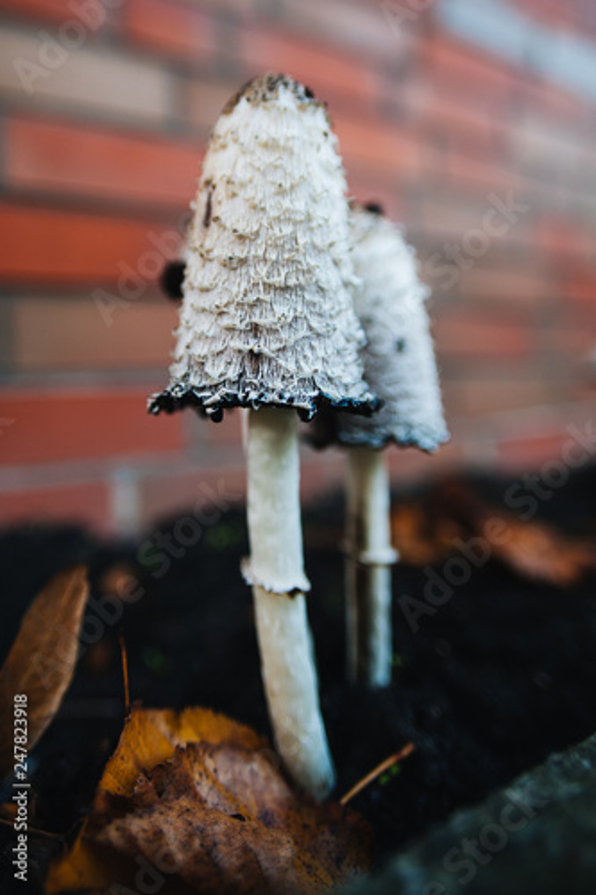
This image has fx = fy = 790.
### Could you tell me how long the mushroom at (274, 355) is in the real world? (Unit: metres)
Maybe 0.15 m.

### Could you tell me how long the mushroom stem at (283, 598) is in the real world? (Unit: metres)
Maybe 0.09 m.

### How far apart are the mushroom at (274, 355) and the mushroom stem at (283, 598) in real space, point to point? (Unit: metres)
Estimated: 0.06 m.

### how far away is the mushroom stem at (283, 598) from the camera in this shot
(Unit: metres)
Looks like 0.19 m.

